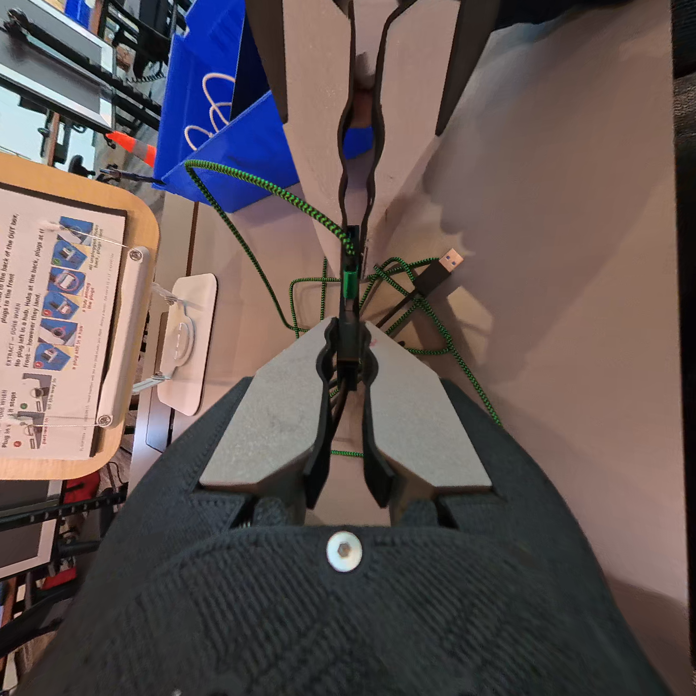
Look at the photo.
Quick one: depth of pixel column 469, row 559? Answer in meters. 0.049 m.
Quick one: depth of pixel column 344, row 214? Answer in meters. 0.127 m.
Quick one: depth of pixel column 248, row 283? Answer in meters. 0.401 m.
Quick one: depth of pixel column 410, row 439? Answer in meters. 0.074 m.
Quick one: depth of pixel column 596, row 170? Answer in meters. 0.175 m.
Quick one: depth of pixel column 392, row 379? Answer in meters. 0.094 m.
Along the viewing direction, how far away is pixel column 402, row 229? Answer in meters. 0.256 m.
